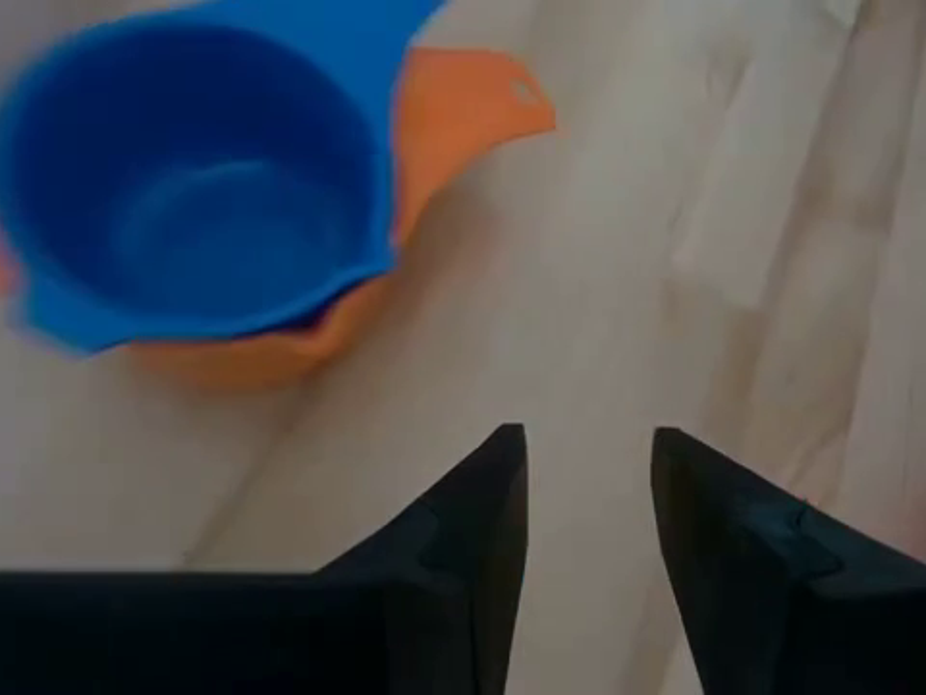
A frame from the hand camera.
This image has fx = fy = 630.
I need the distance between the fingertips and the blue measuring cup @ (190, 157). 141mm
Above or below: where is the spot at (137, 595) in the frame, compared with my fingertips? Below
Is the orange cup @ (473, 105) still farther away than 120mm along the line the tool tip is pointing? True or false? False
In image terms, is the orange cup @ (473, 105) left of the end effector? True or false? True
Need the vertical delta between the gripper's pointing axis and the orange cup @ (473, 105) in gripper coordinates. Up by 61mm
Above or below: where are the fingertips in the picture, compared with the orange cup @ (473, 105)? Below
